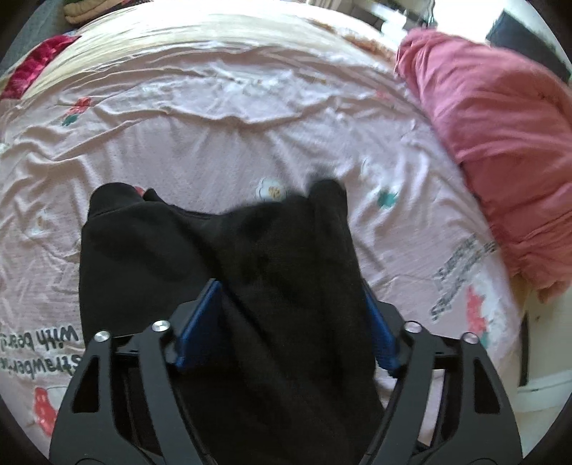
Question: Looking at this photo, what's the depth of the black sock located at (x=286, y=271)? Measure in cm.
Answer: I'd say 13.6 cm.

Question: Quick sanity check: point (x=449, y=213) more than 60 cm out from the camera? Answer yes or no.
Answer: No.

Question: How far does the camera sit from the pink strawberry-print bedsheet located at (x=222, y=150)? Measure in cm.
Answer: Maybe 22.5 cm.

Question: Depth-wise, which is further back, the flat black garment located at (x=142, y=258) or point (x=453, y=204)?
Answer: Point (x=453, y=204) is the farther one.

Question: What distance separates the black sock located at (x=286, y=271) from the flat black garment located at (x=142, y=258)? Measure in cm.
Answer: Around 9.7 cm, point to point.

